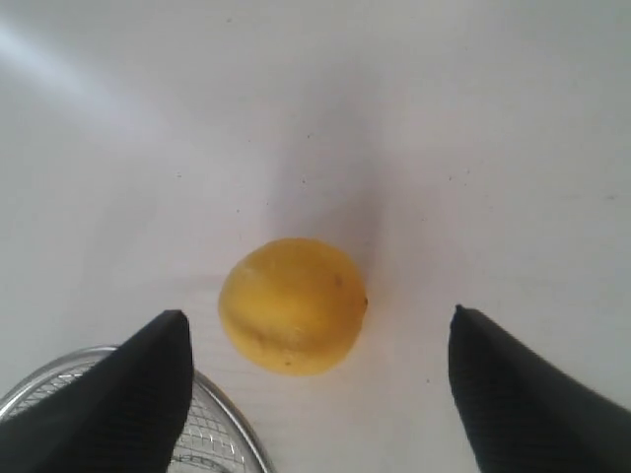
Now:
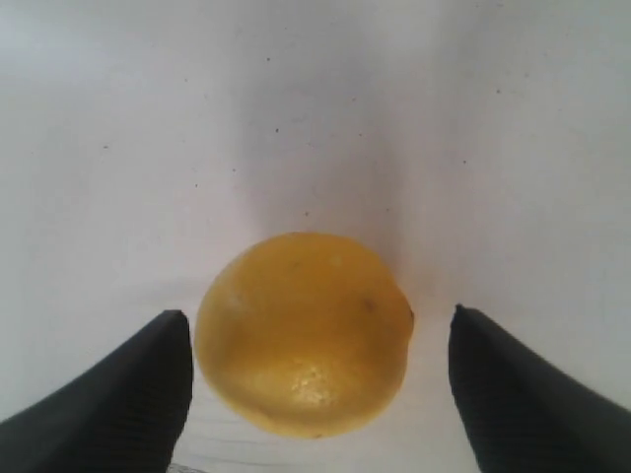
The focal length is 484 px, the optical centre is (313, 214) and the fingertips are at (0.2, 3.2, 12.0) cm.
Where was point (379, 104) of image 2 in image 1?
[372, 173]
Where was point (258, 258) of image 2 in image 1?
[271, 248]
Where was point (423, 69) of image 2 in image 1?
[405, 156]
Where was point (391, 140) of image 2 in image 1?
[377, 196]
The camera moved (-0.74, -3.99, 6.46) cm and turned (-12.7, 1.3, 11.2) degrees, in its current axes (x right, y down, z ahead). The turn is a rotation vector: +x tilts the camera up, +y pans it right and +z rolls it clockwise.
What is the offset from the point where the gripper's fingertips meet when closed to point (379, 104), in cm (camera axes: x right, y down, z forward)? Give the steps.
In image 1: (372, 173)
Lens distortion: small
Without the rotation = (372, 173) rotated by (12.7, -1.3, -11.2) degrees = (343, 52)
Parallax in y = 52 − 104 = -52 px
Pixels from centre = 52 − 214 = -162 px
Depth = (focal length × move down − pixels from centre × move ahead) / parallax = (484 × (-3.99) − (-162) × 6.46) / (-52) = (-1931.16 − (-1046.52)) / (-52) = -884.64 / (-52) = 17.0 cm
Right of the camera = (x − centre x) × depth / focal length = (379 − 313) × 17.0 / 484 = 2.3 cm
Down from the camera = (y − centre y) × depth / focal length = (104 − 214) × 17.0 / 484 = -3.9 cm
Offset = (right, down, depth) − fingertips = (2.3, -3.9, 17.0) − (0.2, 3.2, 12.0) = (2.1, -7.1, 5.0) cm
Between the fingers? no
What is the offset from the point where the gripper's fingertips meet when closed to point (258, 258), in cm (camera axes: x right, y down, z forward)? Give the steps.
In image 1: (271, 248)
Lens distortion: small
Without the rotation = (271, 248) rotated by (12.7, -1.3, -11.2) degrees = (257, 149)
Parallax in y = 149 − 258 = -109 px
Pixels from centre = 149 − 214 = -65 px
Depth = (focal length × move down − pixels from centre × move ahead) / parallax = (484 × (-3.99) − (-65) × 6.46) / (-109) = (-1931.16 − (-419.9)) / (-109) = -1511.26 / (-109) = 13.9 cm
Right of the camera = (x − centre x) × depth / focal length = (258 − 313) × 13.9 / 484 = -1.6 cm
Down from the camera = (y − centre y) × depth / focal length = (258 − 214) × 13.9 / 484 = 1.3 cm
Offset = (right, down, depth) − fingertips = (-1.6, 1.3, 13.9) − (0.2, 3.2, 12.0) = (-1.8, -1.9, 1.9) cm
Between the fingers? no
